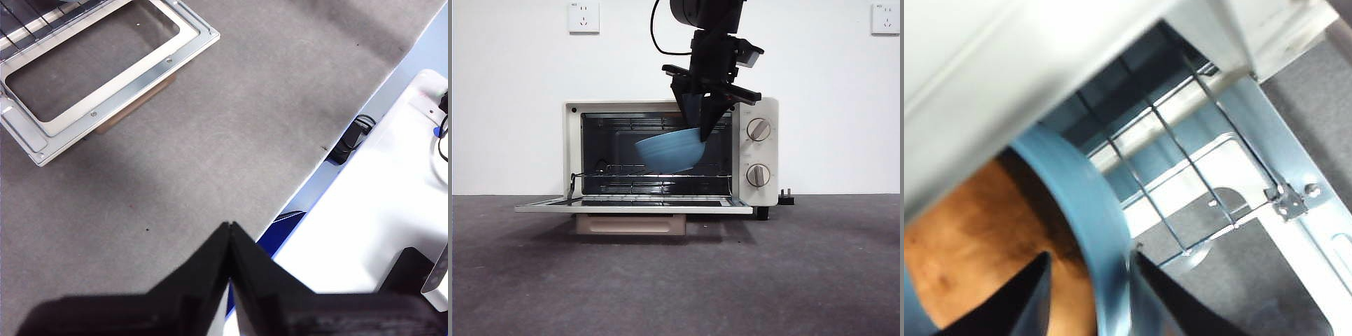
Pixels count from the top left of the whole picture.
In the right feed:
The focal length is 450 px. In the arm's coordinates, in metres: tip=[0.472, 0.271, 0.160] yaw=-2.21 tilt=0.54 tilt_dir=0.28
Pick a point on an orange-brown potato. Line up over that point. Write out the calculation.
Orange-brown potato: pixel (977, 271)
Where the gripper would land: (1127, 245)
Gap right in the picture ≈ -0.038 m
Gap up in the picture ≈ -0.006 m
Picture right, in the arm's axes = (cos(yaw), sin(yaw)) = (cos(-2.21), sin(-2.21)) = (-0.597, -0.803)
Picture up, in the arm's axes = (-sin(yaw), cos(yaw)) = (0.803, -0.597)
Move = gap right × picture right + gap up × picture up = -0.038 × (-0.597, -0.803) + (-0.006) × (0.803, -0.597) = (0.018, 0.034) m
New position = tip + move = (0.472, 0.271) + (0.018, 0.034) = (0.490, 0.305) m
Distance to move = √(0.018² + 0.034²) = 0.038 m
Lined up before the move (within 0.02 m)? 0.038 ≥ 0.02, so no
